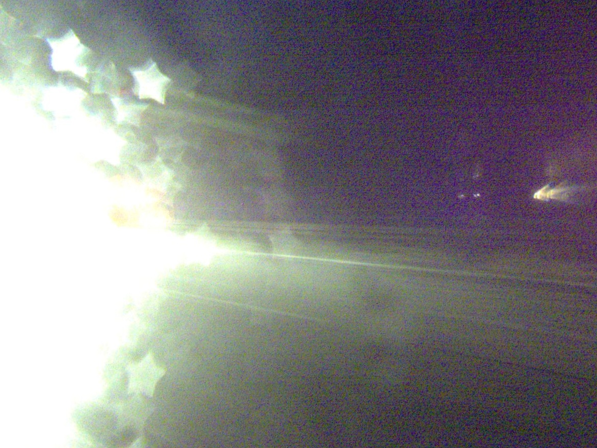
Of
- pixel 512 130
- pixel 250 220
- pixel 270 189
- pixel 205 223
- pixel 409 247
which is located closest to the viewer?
pixel 409 247

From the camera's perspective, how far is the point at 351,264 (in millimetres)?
11228

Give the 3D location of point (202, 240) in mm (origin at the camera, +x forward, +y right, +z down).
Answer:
(15694, -2951, 494)

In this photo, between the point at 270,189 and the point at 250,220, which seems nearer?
the point at 250,220

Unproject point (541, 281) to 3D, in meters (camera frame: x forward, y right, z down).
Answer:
(8.64, 4.13, 0.94)

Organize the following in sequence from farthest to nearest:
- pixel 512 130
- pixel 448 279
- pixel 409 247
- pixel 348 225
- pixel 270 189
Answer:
1. pixel 270 189
2. pixel 512 130
3. pixel 348 225
4. pixel 409 247
5. pixel 448 279

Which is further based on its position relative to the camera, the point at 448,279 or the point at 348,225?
the point at 348,225

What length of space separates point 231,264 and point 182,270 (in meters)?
1.36

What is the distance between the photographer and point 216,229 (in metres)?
15.4

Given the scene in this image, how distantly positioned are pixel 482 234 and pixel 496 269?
869 millimetres

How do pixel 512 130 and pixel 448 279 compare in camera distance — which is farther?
pixel 512 130

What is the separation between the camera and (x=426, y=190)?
3523 centimetres

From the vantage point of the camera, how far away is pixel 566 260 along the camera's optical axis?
9.03 meters

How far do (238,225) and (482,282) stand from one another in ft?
24.1

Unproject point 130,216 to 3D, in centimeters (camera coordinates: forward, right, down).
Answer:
(1957, -648, -29)

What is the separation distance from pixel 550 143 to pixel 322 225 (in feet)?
79.0

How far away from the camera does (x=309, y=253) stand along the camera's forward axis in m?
12.4

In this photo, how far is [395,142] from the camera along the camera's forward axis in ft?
126

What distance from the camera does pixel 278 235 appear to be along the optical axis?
14.6 m

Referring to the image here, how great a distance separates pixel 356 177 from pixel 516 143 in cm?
1178

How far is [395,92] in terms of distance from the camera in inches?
1491

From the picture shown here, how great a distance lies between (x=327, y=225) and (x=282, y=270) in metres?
2.33

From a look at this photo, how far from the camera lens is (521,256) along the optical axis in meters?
9.54
